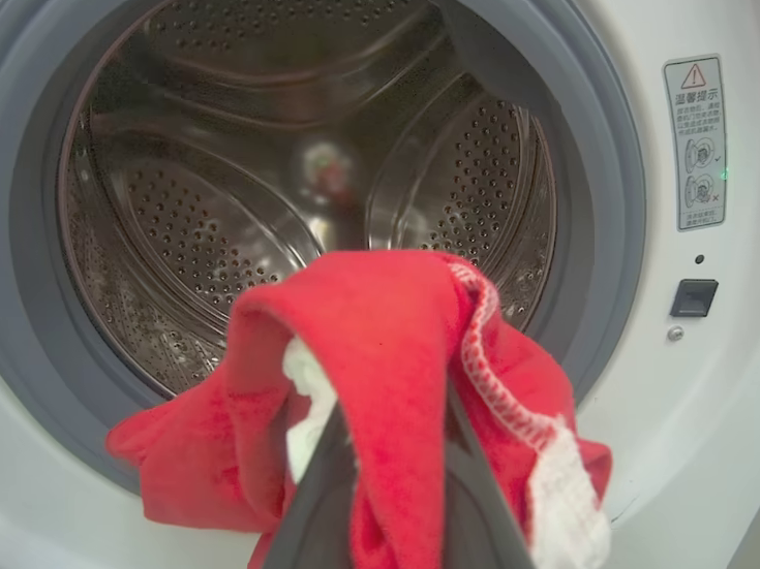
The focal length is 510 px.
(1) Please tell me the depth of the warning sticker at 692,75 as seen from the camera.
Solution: Somewhere near 216 millimetres.
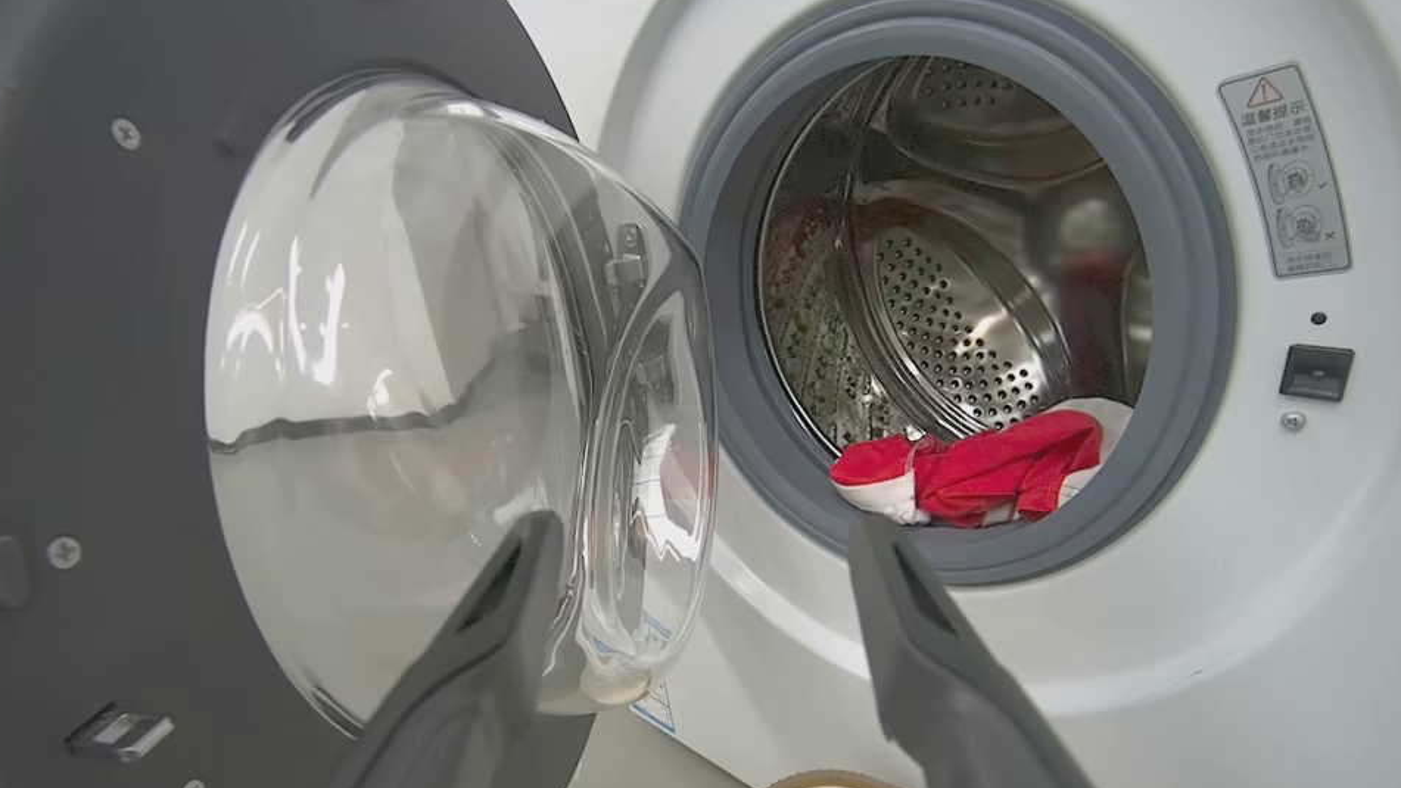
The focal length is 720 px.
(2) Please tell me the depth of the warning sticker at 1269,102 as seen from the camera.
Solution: Somewhere near 262 millimetres.
